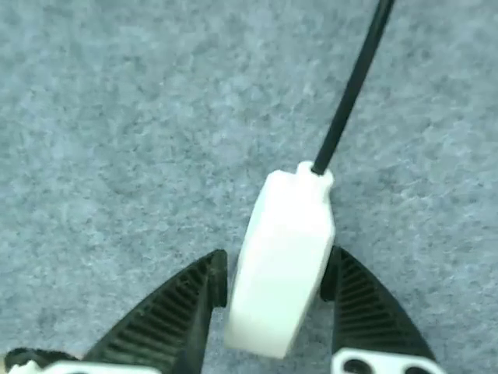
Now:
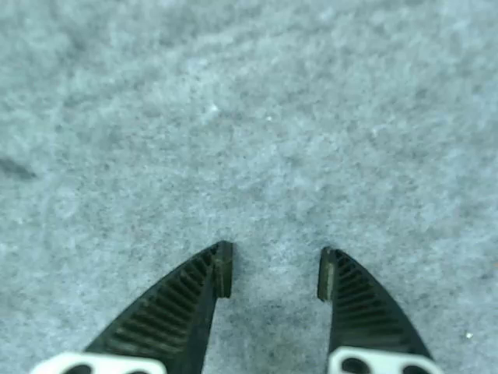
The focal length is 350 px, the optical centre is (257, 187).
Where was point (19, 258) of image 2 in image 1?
out of view
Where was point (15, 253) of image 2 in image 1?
out of view
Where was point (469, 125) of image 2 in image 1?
out of view
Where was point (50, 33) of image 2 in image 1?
out of view
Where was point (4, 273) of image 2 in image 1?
out of view
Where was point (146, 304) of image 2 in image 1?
on the gripper
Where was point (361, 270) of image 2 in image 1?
on the gripper
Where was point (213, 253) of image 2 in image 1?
on the gripper
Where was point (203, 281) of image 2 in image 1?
on the gripper
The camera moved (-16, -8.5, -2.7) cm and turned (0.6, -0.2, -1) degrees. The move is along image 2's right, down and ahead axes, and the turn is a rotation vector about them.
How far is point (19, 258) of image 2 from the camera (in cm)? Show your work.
Same point in image 1: out of view, so can't triangulate
Depth by eye ≈ 12.1 cm
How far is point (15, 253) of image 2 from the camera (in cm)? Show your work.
Same point in image 1: out of view, so can't triangulate
Depth by eye ≈ 12.0 cm
